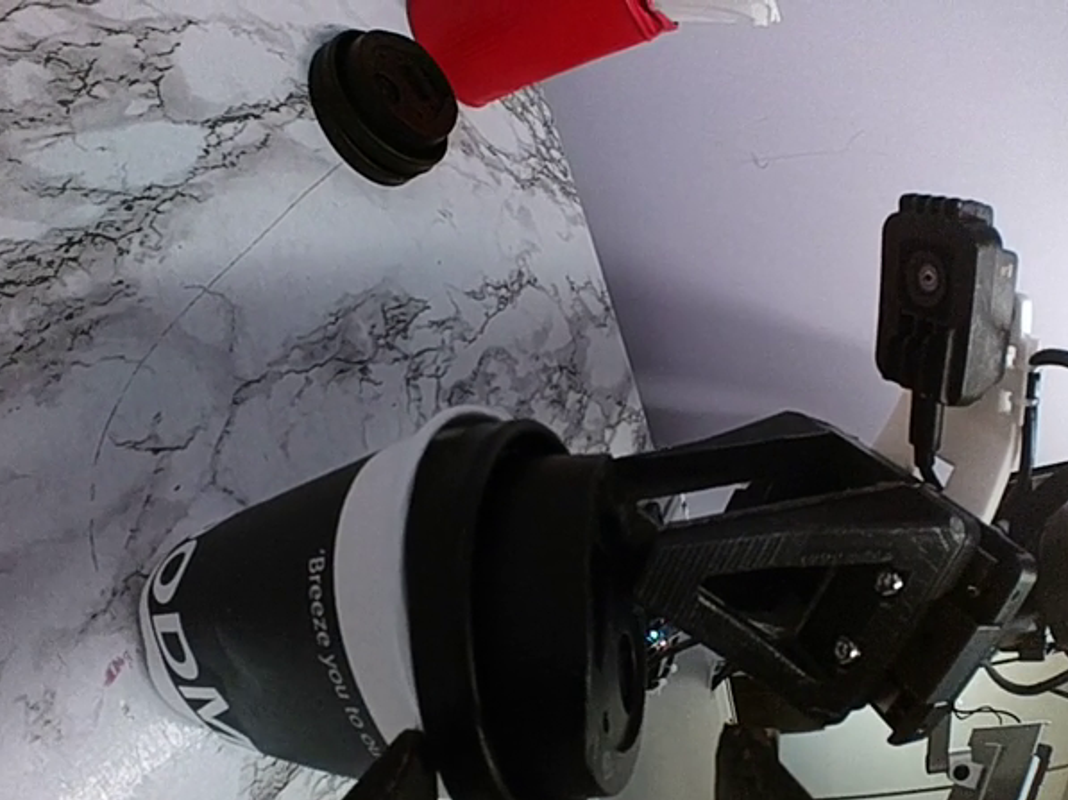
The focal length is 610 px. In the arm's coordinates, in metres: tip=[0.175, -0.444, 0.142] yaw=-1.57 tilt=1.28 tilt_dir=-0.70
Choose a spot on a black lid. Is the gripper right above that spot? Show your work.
Black lid: at (385, 106)
Going straight down, the gripper lands at: (564, 755)
Offset right in the image ≈ 0.017 m, after correcting for the viewing angle (in raw pixels, the point is left of the landing spot)
Offset up in the image ≈ 0.253 m
Image right, in the arm's axes = (cos(yaw), sin(yaw)) = (cos(-1.57), sin(-1.57)) = (0.001, -1.000)
Image up, in the arm's axes = (-sin(yaw), cos(yaw)) = (1.000, 0.001)
Move = offset right × image right + offset up × image up = 0.017 × (0.001, -1.000) + 0.253 × (1.000, 0.001) = (0.253, -0.017) m
Goal = tip + move = (0.175, -0.444) + (0.253, -0.017) = (0.428, -0.461) m
Length of the move = √(0.253² + (-0.017)²) = 0.254 m
Lined up (within 0.02 m)? 0.254 ≥ 0.02, so no
